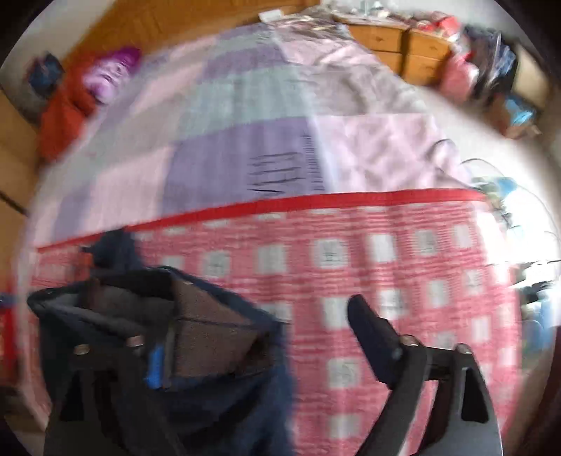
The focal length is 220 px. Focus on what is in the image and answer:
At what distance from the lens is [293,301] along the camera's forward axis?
263 millimetres

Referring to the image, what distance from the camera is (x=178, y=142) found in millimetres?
442

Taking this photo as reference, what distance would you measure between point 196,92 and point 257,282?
61.8 centimetres

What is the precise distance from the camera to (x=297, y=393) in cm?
21.0

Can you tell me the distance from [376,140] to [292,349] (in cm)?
38.2

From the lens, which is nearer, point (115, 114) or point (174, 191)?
point (174, 191)

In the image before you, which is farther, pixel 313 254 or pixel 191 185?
pixel 191 185

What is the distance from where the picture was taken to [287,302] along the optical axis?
0.26m

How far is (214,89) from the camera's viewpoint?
52.1cm

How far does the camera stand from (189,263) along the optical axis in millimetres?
311

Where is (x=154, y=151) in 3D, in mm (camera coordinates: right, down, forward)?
(-304, -215, 454)

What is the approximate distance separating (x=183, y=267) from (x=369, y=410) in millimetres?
334

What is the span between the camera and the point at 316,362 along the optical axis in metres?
0.22

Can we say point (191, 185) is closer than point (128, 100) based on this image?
Yes

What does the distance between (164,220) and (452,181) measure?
0.54 metres

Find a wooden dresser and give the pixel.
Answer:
[403, 46]

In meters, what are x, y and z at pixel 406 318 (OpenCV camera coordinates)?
(0.171, 0.106, 0.228)

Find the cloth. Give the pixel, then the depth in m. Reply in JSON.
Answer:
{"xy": [403, 280], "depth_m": 0.249}

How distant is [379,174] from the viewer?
32.1cm
